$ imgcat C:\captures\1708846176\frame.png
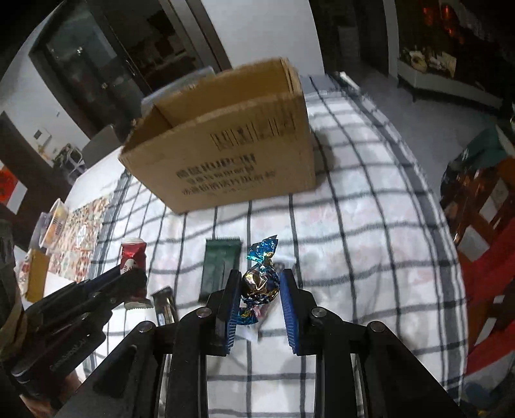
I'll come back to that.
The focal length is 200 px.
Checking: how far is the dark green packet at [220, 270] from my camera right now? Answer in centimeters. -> 24.1
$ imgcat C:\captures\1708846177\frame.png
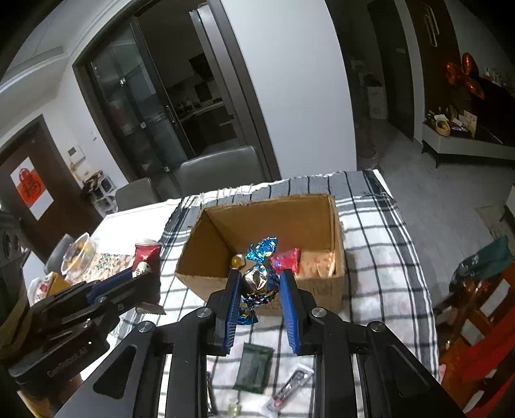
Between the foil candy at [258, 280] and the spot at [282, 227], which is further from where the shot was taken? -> spot at [282, 227]
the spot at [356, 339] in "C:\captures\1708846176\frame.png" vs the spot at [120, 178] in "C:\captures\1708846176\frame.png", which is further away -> spot at [120, 178] in "C:\captures\1708846176\frame.png"
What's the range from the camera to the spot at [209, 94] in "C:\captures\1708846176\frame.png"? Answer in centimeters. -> 26.2
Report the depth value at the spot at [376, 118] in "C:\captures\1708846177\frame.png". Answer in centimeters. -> 257.9
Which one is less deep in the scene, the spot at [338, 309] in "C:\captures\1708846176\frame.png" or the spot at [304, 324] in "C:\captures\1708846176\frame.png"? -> spot at [304, 324] in "C:\captures\1708846176\frame.png"
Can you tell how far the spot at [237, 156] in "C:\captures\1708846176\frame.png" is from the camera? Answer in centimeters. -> 20.7
